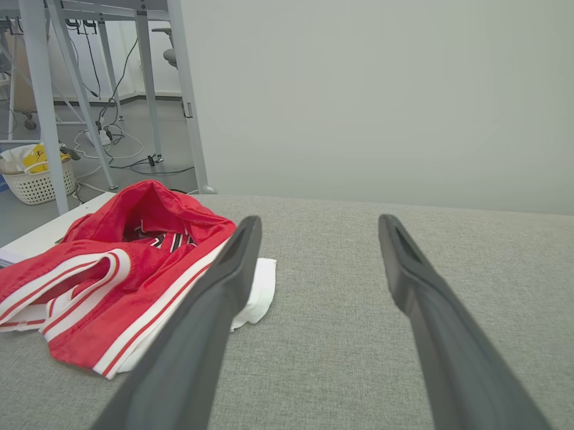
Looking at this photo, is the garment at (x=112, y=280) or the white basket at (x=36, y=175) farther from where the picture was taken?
The more distant is the white basket.
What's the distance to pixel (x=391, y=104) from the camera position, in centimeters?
It's about 58.6 centimeters away.
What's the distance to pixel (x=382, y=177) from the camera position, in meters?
Pixel (x=382, y=177) sits about 0.676 meters away.
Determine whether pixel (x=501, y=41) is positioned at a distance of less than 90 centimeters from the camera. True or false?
true
